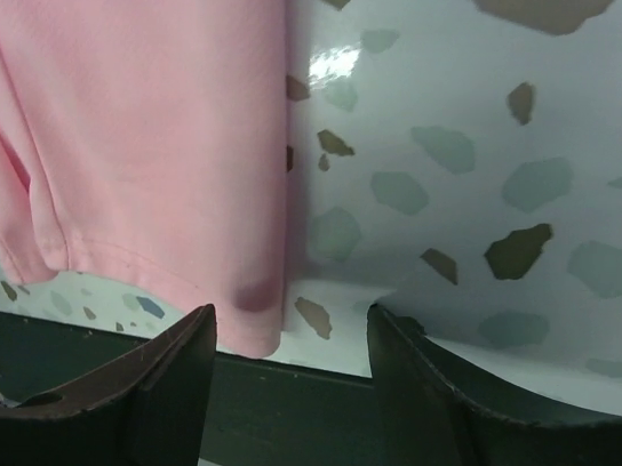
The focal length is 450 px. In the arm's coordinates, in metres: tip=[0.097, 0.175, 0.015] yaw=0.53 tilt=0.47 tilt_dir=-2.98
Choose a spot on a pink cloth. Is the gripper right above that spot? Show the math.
Pink cloth: at (102, 117)
Where the gripper would land: (306, 291)
Gap right in the picture: about -0.069 m
Gap up in the picture: about 0.053 m
Picture right, in the arm's axes = (cos(yaw), sin(yaw)) = (cos(0.53), sin(0.53)) = (0.863, 0.506)
Picture up, in the arm's axes = (-sin(yaw), cos(yaw)) = (-0.506, 0.863)
Move = gap right * picture right + gap up * picture up = -0.069 * (0.863, 0.506) + 0.053 * (-0.506, 0.863) = (-0.086, 0.011) m
New position = tip + move = (0.097, 0.175) + (-0.086, 0.011) = (0.011, 0.186) m
Distance to move = sqrt((-0.086)^2 + 0.011^2) = 0.087 m
Lined up (within 0.02 m)? 0.087 >= 0.02, so no
